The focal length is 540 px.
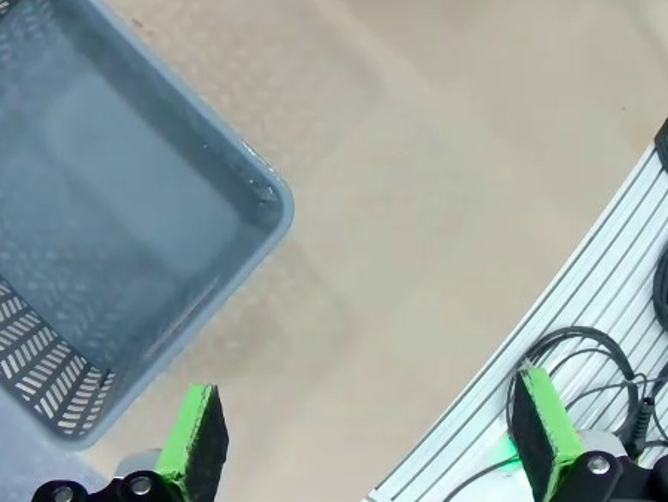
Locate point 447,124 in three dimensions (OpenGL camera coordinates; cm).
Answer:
(9.8, 10.9, -45.0)

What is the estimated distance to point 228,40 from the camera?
0.41 metres

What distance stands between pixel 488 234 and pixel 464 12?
0.666ft

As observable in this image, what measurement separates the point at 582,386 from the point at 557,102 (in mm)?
409

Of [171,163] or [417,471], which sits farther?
[417,471]

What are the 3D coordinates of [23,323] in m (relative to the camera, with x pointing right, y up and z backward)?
(-0.243, -0.060, -0.371)

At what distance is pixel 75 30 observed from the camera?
382 mm

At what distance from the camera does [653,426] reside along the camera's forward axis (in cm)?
70.4

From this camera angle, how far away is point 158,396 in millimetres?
431

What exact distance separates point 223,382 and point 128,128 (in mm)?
221

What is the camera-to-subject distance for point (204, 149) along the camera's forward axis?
41.2 cm

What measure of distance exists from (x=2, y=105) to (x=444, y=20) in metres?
0.39

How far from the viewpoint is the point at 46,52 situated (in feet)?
1.25

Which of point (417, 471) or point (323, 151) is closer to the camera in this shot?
point (323, 151)

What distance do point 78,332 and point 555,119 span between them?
18.41 inches

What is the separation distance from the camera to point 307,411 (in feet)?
1.50

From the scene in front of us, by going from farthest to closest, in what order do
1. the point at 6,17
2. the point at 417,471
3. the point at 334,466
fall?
the point at 417,471
the point at 334,466
the point at 6,17

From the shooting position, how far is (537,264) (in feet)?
1.58

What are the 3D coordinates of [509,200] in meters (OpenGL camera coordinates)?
(0.159, 0.045, -0.469)

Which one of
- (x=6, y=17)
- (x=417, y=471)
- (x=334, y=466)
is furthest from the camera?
(x=417, y=471)

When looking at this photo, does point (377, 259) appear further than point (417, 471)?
No

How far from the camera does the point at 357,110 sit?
43.5 cm

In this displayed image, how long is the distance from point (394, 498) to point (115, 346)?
41.6cm
